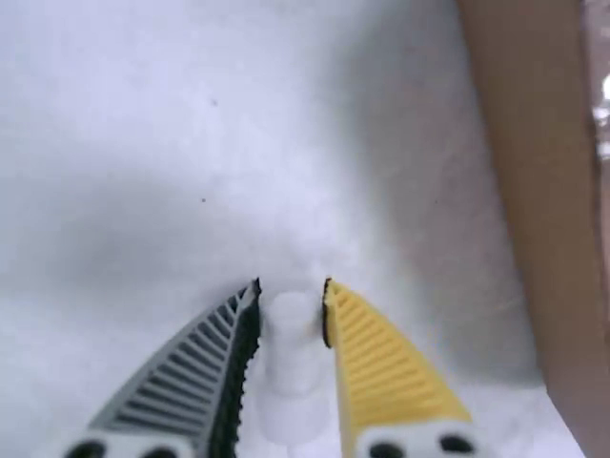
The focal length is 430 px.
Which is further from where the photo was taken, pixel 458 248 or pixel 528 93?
pixel 458 248

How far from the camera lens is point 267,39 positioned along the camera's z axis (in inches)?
3.75

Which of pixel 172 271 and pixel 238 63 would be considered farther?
pixel 172 271

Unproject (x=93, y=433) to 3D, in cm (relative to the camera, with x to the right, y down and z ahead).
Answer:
(-3.7, 3.5, 7.5)

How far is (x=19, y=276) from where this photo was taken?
123 millimetres

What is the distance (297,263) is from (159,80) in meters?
0.06

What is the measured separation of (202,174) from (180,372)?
0.05m

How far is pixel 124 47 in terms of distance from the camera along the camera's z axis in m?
0.10

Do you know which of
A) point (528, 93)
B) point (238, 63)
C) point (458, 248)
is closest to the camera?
point (528, 93)

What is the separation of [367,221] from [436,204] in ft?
0.06

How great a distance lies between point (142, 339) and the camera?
13.5cm

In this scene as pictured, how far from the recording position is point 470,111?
0.343 ft

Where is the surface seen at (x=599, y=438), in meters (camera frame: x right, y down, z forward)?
(0.070, 0.050, 0.103)

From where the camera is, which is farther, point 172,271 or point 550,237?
point 172,271

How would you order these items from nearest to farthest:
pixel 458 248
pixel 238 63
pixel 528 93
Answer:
pixel 528 93 → pixel 238 63 → pixel 458 248

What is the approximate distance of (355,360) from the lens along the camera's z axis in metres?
0.10

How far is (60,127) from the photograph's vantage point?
103mm

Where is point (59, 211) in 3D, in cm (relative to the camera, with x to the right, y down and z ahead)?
(-6.5, -0.5, 11.4)

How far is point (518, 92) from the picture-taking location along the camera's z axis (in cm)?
7.8

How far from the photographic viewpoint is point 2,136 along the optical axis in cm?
10.4

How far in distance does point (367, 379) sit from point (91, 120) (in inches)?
3.43

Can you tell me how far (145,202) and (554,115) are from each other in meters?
0.09

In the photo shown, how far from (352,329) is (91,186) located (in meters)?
0.07
